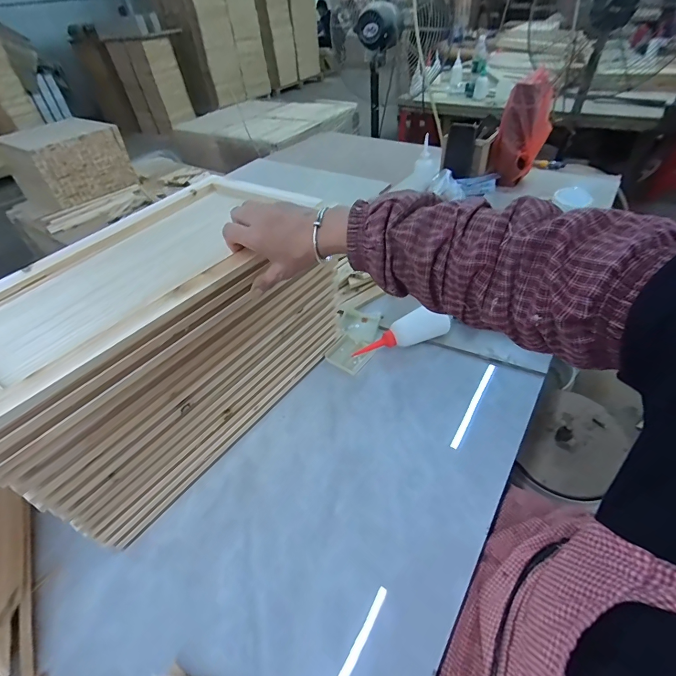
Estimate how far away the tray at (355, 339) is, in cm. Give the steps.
Opposite edges: (362, 312), (345, 372)
Real span ≈ 11.2 cm
Span in pixels = sqrt((362 - 345)^2 + (372 - 312)^2) = 62 px
Focal length ≈ 370 px
Distance = focal length * real span / span in pixels = 370 * 11.2 / 62 = 66.8 cm
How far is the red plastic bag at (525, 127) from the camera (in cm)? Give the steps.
Opposite edges: (543, 68), (506, 187)
Real span ≈ 34.5 cm
Span in pixels = sqrt((543 - 506)^2 + (187 - 68)^2) = 125 px
Distance = focal length * real span / span in pixels = 370 * 34.5 / 125 = 102.1 cm
